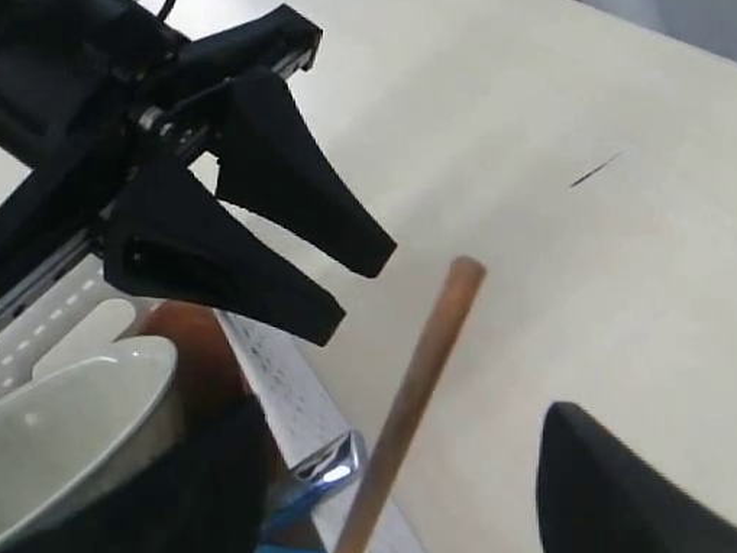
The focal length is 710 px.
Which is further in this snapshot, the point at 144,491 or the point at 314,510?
the point at 314,510

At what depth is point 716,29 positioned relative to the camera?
2.580 feet

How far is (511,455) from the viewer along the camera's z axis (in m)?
0.249

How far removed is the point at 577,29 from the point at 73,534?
33.5 centimetres

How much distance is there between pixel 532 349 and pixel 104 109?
0.167 metres

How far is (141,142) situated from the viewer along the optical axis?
0.192 m

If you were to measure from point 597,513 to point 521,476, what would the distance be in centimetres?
15.8

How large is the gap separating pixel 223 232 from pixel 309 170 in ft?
0.119

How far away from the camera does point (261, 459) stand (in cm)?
11.8

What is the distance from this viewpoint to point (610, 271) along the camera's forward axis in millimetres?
266

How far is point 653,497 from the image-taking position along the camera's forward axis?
8.6 centimetres

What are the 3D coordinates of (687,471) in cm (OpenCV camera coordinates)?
(9.6, 5.9, 21.5)

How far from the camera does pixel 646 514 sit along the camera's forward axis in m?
0.082

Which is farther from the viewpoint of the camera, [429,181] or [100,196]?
[429,181]

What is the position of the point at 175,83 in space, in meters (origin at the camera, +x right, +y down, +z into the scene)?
(-0.055, -0.055, 0.205)

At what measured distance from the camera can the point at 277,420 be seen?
19.2 cm

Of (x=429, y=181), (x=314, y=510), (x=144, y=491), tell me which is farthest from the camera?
(x=429, y=181)

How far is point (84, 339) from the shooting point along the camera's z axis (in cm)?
31.6

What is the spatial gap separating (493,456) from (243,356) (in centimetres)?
10.3

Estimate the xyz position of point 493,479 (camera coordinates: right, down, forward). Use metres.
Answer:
(0.043, 0.070, 0.247)

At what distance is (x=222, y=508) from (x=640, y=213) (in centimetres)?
22.2

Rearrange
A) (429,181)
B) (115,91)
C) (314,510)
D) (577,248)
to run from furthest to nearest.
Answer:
(429,181) > (577,248) > (115,91) > (314,510)
